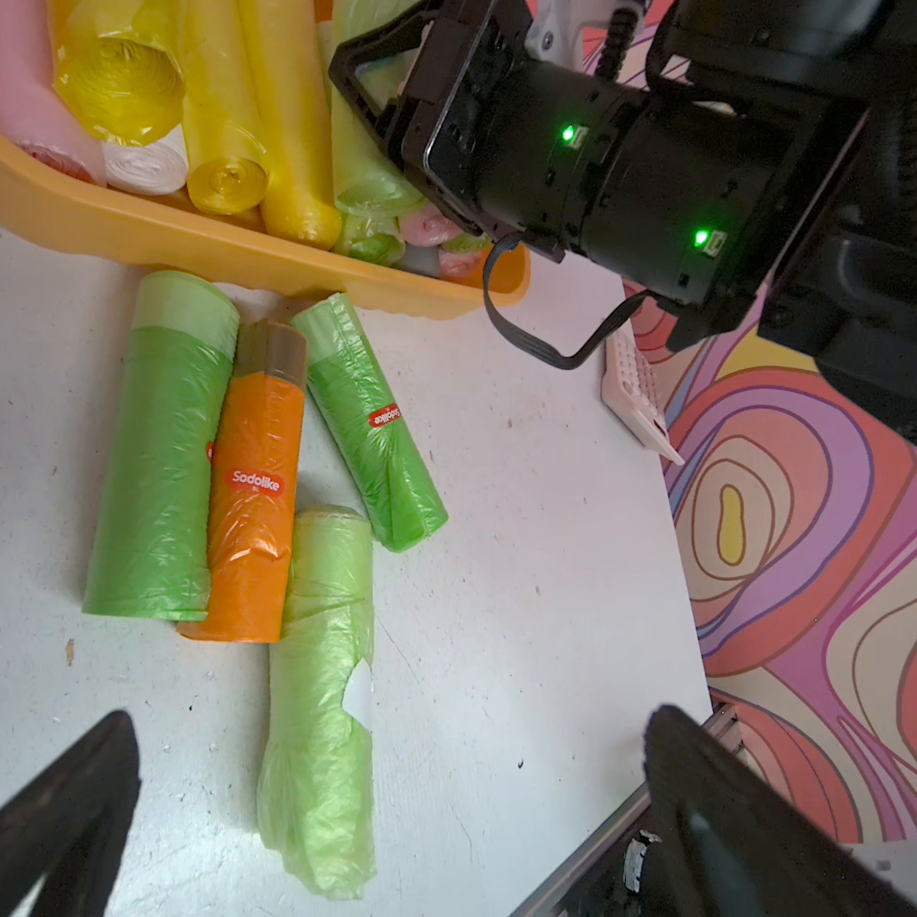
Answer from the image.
Operator: If rows were numbered upward starting from the bottom edge, which of the angled green roll @ (x=350, y=393) or the pale green roll @ (x=315, y=788) would be in a higher-numbered row? Return JSON.
Robot: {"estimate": "the angled green roll"}
Operator: Reading the picture as a north-up map, is the pale green roll @ (x=315, y=788) further north than the angled green roll @ (x=350, y=393)? Return JSON.
Robot: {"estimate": "no"}
